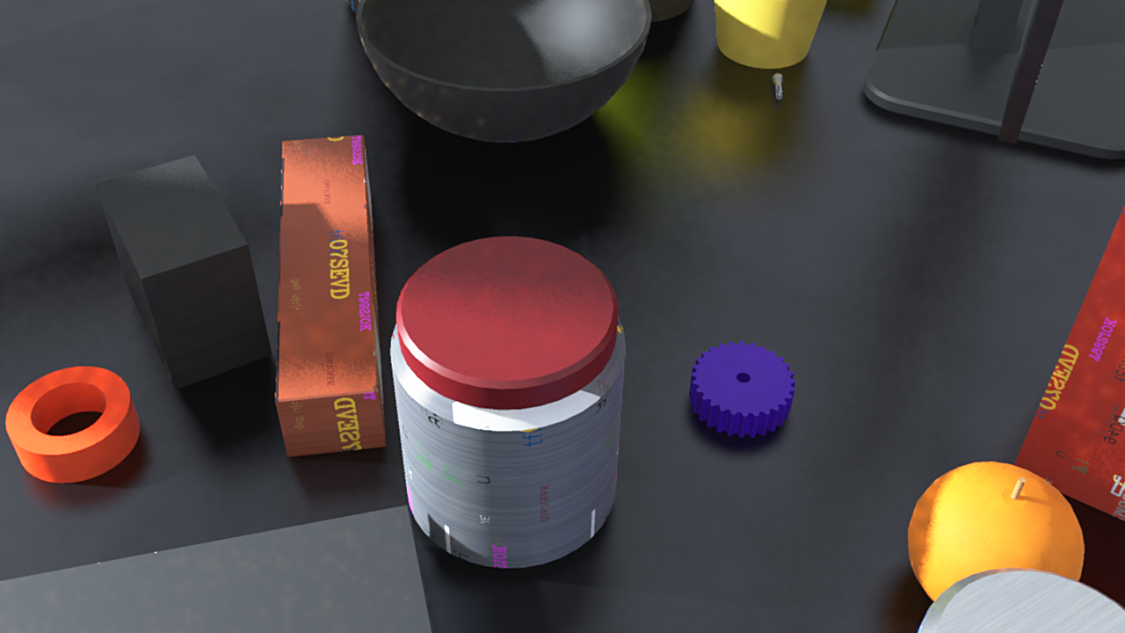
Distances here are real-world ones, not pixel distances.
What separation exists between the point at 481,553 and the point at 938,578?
0.579 ft

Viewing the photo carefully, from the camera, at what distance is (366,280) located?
22.13 inches

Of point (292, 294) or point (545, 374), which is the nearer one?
point (545, 374)

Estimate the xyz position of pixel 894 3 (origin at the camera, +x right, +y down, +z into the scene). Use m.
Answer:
(0.227, -0.214, 0.820)

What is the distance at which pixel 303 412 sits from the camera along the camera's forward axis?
51.4 cm

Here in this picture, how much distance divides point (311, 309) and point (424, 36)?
266 mm

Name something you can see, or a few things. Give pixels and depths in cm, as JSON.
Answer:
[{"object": "jar", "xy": [509, 399], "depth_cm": 42.1}, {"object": "block", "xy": [186, 270], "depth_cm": 52.3}]

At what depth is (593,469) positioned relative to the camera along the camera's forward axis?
1.523 feet

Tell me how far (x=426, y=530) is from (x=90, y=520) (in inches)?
5.67

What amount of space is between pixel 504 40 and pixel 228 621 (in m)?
0.445

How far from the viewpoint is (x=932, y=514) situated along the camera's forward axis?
0.457 meters

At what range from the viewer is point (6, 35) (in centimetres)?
78.9

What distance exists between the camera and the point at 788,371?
1.821 ft

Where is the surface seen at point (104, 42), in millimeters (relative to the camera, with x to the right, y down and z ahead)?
(-300, -179, 785)

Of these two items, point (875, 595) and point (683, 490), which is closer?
point (875, 595)

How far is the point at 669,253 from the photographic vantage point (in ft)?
2.091

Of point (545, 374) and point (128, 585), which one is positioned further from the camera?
point (128, 585)

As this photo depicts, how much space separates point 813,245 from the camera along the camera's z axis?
0.644 m
